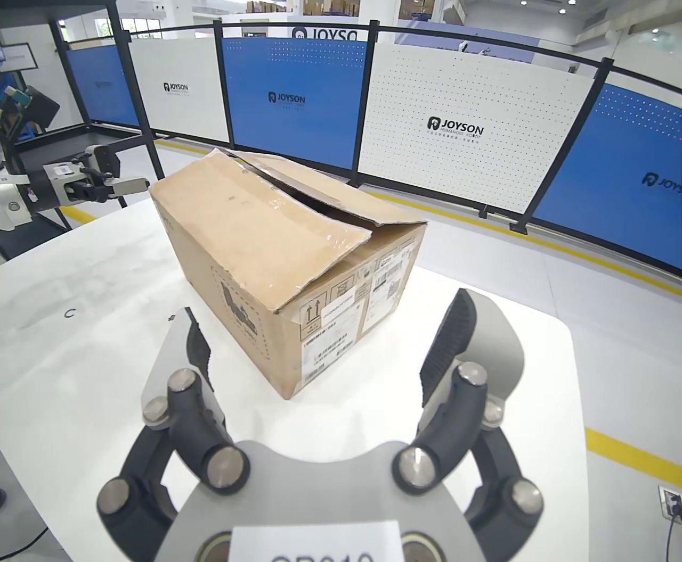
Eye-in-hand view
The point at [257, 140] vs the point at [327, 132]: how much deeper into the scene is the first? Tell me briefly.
Approximately 0.4m.

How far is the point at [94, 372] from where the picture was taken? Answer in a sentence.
It's 0.3m away.

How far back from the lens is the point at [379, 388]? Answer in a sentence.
It's 0.3m away.

